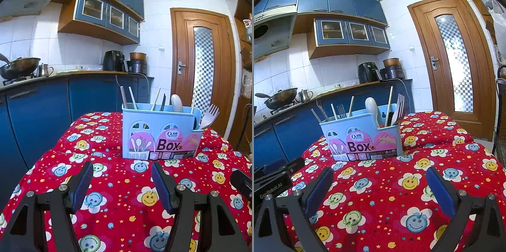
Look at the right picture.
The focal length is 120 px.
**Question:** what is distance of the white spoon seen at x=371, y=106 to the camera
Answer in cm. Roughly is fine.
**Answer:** Around 29 cm.

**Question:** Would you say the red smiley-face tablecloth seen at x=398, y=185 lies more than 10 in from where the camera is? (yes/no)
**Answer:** No.

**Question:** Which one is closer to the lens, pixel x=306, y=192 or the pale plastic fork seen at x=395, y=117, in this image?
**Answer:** Pixel x=306, y=192.

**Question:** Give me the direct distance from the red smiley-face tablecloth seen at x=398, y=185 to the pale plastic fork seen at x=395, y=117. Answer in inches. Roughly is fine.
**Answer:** Around 5 in.

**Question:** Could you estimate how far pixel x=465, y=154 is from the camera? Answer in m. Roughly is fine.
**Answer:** Around 0.20 m.

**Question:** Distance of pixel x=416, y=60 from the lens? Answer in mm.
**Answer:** Around 1367 mm.

